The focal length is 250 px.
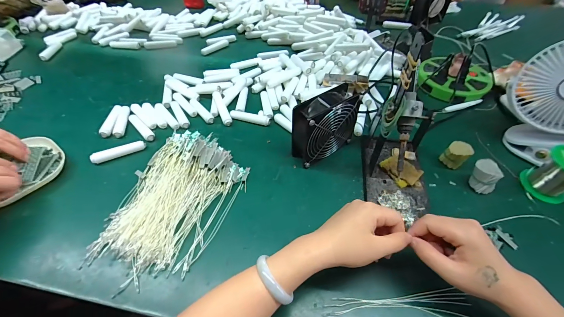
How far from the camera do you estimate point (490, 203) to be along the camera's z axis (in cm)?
42.0

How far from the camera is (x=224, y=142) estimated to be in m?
0.514

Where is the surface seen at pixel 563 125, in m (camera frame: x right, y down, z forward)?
(0.477, -0.055, 0.419)

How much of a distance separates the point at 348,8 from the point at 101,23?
3.116 feet

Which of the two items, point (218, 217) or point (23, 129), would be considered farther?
point (23, 129)

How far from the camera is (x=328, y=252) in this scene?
11.05 inches

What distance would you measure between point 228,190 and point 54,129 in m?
0.423

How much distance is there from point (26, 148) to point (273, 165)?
1.504 feet

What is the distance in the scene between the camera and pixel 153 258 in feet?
1.159

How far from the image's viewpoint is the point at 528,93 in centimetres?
47.3

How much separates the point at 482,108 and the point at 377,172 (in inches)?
13.68

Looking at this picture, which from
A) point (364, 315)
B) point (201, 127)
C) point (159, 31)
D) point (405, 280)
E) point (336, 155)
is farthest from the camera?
point (159, 31)

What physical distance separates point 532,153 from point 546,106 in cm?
8.9

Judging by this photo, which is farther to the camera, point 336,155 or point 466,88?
point 466,88

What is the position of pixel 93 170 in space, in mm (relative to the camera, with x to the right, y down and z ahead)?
(-345, 23, 469)

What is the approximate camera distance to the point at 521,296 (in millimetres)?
256

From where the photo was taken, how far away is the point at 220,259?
0.359 metres

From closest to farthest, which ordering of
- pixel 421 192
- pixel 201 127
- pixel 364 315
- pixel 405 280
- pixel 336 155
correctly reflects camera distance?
pixel 364 315 → pixel 405 280 → pixel 421 192 → pixel 336 155 → pixel 201 127

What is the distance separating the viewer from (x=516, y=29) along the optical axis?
2.683ft

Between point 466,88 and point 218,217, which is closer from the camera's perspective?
point 218,217

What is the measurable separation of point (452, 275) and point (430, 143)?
0.991 ft

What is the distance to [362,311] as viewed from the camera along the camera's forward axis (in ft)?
1.027

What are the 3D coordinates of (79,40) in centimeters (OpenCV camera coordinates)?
(-63.8, -37.2, 81.1)
